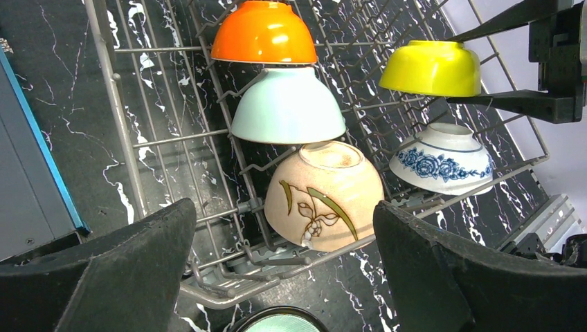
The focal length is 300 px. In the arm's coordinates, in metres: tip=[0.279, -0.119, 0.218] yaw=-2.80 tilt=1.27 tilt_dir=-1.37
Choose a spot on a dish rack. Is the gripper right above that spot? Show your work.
Dish rack: pixel (190, 162)
Where the gripper would land: (203, 244)
Error right in the picture ≈ -0.026 m
Error up in the picture ≈ 0.086 m
Picture right, in the arm's axes = (cos(yaw), sin(yaw)) = (cos(-2.80), sin(-2.80)) = (-0.942, -0.335)
Picture up, in the arm's axes = (-sin(yaw), cos(yaw)) = (0.335, -0.942)
Move = error right × picture right + error up × picture up = -0.026 × (-0.942, -0.335) + 0.086 × (0.335, -0.942) = (0.053, -0.072) m
Target = tip + move = (0.279, -0.119) + (0.053, -0.072) = (0.332, -0.191) m
Length of the move = √(0.053² + (-0.072)²) = 0.089 m
Lined up (within 0.02 m)? 0.089 ≥ 0.02, so no
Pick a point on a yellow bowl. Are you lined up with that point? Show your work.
Yellow bowl: pixel (432, 68)
Where the gripper would land: (203, 244)
Error right in the picture ≈ 0.180 m
Error up in the picture ≈ 0.168 m
Picture right, in the arm's axes = (cos(yaw), sin(yaw)) = (cos(-2.80), sin(-2.80)) = (-0.942, -0.335)
Picture up, in the arm's axes = (-sin(yaw), cos(yaw)) = (0.335, -0.942)
Move = error right × picture right + error up × picture up = 0.180 × (-0.942, -0.335) + 0.168 × (0.335, -0.942) = (-0.113, -0.219) m
Target = tip + move = (0.279, -0.119) + (-0.113, -0.219) = (0.166, -0.338) m
Length of the move = √((-0.113)² + (-0.219)²) = 0.246 m
Lined up (within 0.02 m)? 0.246 ≥ 0.02, so no
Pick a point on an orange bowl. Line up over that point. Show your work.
Orange bowl: pixel (264, 36)
Where the gripper would land: (203, 244)
Error right in the picture ≈ 0.013 m
Error up in the picture ≈ 0.184 m
Picture right, in the arm's axes = (cos(yaw), sin(yaw)) = (cos(-2.80), sin(-2.80)) = (-0.942, -0.335)
Picture up, in the arm's axes = (-sin(yaw), cos(yaw)) = (0.335, -0.942)
Move = error right × picture right + error up × picture up = 0.013 × (-0.942, -0.335) + 0.184 × (0.335, -0.942) = (0.049, -0.178) m
Target = tip + move = (0.279, -0.119) + (0.049, -0.178) = (0.328, -0.297) m
Length of the move = √(0.049² + (-0.178)²) = 0.185 m
Lined up already (within 0.02 m)? 0.185 ≥ 0.02, so no
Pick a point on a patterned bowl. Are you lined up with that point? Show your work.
Patterned bowl: pixel (443, 164)
Where the gripper would land: (203, 244)
Error right in the picture ≈ 0.217 m
Error up in the picture ≈ 0.082 m
Picture right, in the arm's axes = (cos(yaw), sin(yaw)) = (cos(-2.80), sin(-2.80)) = (-0.942, -0.335)
Picture up, in the arm's axes = (-sin(yaw), cos(yaw)) = (0.335, -0.942)
Move = error right × picture right + error up × picture up = 0.217 × (-0.942, -0.335) + 0.082 × (0.335, -0.942) = (-0.177, -0.150) m
Target = tip + move = (0.279, -0.119) + (-0.177, -0.150) = (0.102, -0.269) m
Length of the move = √((-0.177)² + (-0.150)²) = 0.232 m
Lined up (within 0.02 m)? 0.232 ≥ 0.02, so no
